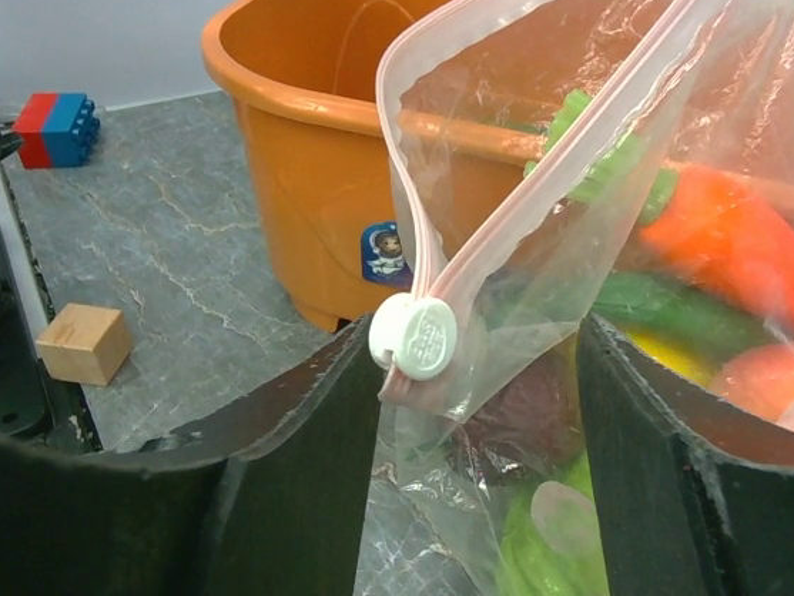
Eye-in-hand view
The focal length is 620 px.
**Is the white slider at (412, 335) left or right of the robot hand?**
Left

